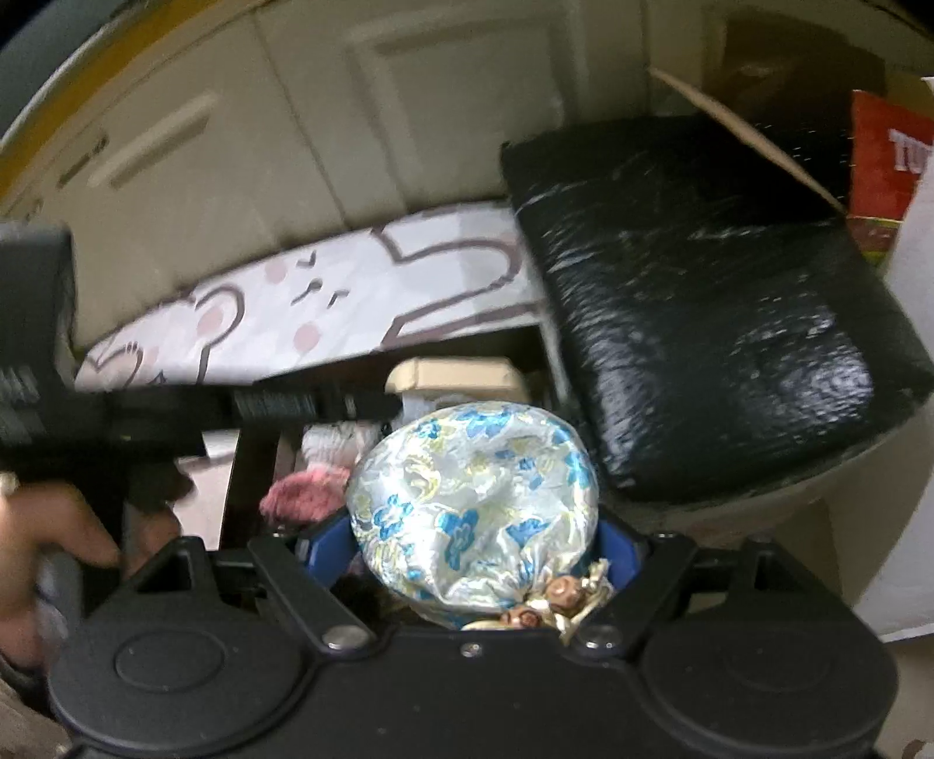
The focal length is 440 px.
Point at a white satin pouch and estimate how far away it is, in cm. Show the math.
Location: (473, 497)
Edge pixels: (359, 549), (598, 507)
Span in pixels = √((598 - 359)² + (549 - 507)²) = 243 px
True span ≈ 6.7 cm
Distance from the camera = focal length × true span / span in pixels = 440 × 6.7 / 243 = 12.1 cm
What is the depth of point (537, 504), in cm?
11.7
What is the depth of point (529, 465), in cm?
12.5
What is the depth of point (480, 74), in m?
0.324
